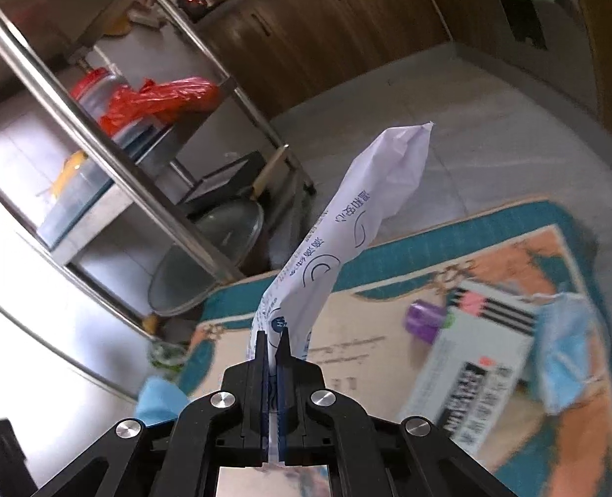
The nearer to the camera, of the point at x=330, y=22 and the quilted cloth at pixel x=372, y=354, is the quilted cloth at pixel x=372, y=354.
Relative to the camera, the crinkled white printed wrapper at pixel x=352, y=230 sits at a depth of 116 mm.
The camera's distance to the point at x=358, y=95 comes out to 1424 mm.
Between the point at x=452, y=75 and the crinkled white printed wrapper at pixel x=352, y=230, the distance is 1395 mm.
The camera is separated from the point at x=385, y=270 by 327 mm.
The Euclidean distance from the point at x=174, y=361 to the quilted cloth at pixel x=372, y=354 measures 496 mm.
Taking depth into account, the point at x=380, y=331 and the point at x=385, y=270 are 73 mm apart.
